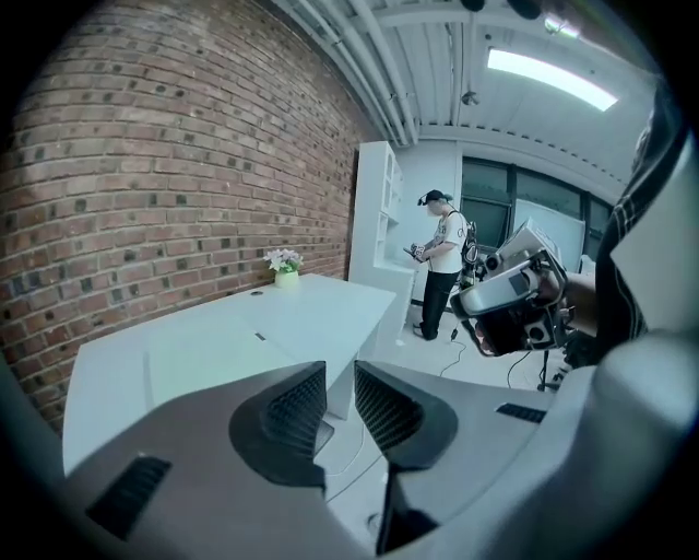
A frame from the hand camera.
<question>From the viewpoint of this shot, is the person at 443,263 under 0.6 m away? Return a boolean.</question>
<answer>false</answer>
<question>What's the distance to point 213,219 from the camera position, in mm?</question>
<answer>That's 545 mm.</answer>
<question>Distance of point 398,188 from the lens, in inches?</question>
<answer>Estimated at 72.9 in.</answer>
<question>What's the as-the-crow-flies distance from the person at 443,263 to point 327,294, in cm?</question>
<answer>That's roughly 117.0 cm.</answer>
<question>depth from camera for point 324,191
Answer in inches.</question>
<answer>It's 45.1 in away.</answer>
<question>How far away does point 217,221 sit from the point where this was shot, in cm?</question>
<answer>The depth is 56.4 cm.</answer>
